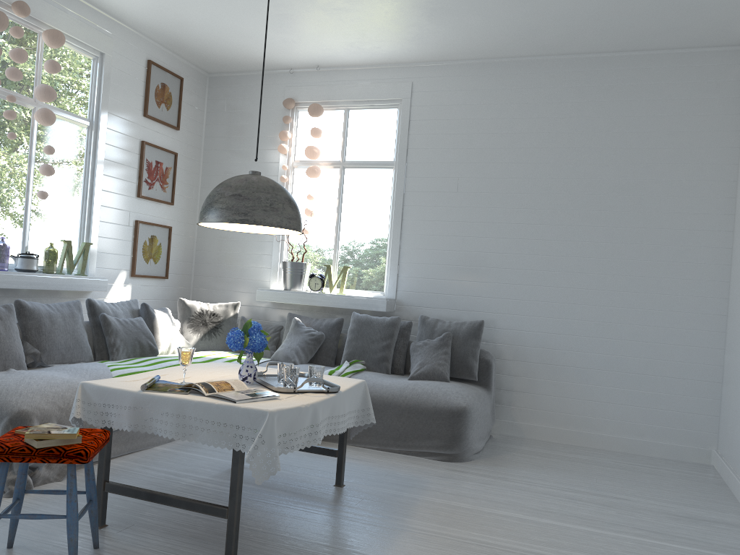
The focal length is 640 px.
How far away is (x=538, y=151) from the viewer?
245 inches

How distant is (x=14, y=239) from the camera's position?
209 inches

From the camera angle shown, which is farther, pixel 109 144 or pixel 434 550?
pixel 109 144

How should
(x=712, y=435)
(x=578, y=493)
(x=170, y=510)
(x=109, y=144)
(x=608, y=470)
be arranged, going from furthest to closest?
(x=109, y=144), (x=712, y=435), (x=608, y=470), (x=578, y=493), (x=170, y=510)

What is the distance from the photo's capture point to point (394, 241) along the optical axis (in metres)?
6.67

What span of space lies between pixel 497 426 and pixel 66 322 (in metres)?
3.98

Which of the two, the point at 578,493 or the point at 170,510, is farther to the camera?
the point at 578,493

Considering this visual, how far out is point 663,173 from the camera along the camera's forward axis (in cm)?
582

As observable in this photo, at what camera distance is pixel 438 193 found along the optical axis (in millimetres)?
6539

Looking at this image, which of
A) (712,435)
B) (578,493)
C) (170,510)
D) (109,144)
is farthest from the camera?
(109,144)

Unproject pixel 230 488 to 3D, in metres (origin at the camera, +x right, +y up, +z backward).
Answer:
(-0.64, -0.92, -2.96)

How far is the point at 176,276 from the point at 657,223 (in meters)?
5.03

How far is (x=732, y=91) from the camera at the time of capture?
5.65m

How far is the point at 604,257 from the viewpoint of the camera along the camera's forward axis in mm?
5977

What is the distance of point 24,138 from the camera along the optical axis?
533 centimetres

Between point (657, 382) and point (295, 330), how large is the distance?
341 centimetres

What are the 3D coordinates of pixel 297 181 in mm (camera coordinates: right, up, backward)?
(-813, 1210, -7169)

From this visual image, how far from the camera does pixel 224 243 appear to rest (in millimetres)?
7388

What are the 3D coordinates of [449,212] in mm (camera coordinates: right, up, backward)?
(809, 773, -6490)

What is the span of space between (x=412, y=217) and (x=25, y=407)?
4.04 m

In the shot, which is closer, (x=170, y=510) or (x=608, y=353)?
(x=170, y=510)

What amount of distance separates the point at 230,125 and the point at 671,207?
4767 mm

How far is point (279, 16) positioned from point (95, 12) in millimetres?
1705
